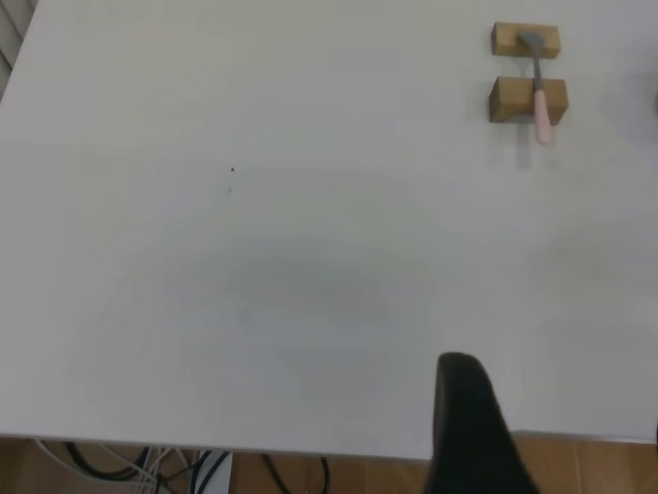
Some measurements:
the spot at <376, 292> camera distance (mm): 503
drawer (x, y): Not visible
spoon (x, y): <538, 95>
